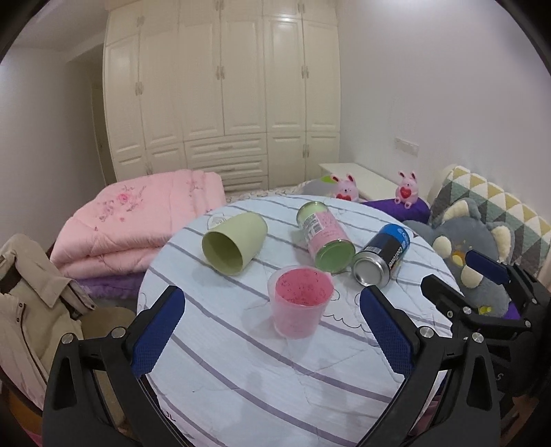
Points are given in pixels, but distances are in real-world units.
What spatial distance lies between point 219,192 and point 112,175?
2.694m

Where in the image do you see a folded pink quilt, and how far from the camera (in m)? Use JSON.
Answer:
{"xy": [138, 226], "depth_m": 0.755}

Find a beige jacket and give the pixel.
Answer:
(30, 303)

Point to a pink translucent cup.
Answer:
(299, 300)

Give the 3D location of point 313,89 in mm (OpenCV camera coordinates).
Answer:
(413, -1344, 1733)

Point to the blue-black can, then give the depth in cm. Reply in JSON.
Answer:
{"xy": [382, 256], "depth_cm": 25.7}

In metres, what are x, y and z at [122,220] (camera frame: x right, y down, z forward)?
(-0.662, -0.025, 0.775)

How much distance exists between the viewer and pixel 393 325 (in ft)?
0.233

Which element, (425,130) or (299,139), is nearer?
(425,130)

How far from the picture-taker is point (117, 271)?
0.733 metres

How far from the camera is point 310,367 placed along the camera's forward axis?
0.616 ft

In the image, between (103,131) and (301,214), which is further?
(103,131)

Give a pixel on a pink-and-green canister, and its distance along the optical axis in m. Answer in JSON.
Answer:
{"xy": [325, 240], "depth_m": 0.294}

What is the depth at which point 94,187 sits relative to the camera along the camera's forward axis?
2.350 meters

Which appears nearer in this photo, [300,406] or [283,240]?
[300,406]

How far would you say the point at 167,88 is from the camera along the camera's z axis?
4.724 ft

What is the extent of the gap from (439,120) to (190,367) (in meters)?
1.467

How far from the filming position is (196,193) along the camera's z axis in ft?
3.796

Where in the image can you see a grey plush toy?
(463, 229)

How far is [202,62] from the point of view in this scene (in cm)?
139.7

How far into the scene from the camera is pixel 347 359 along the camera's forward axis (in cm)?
19.2

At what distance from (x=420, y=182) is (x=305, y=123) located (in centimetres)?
125.9

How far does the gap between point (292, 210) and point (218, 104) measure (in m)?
1.650
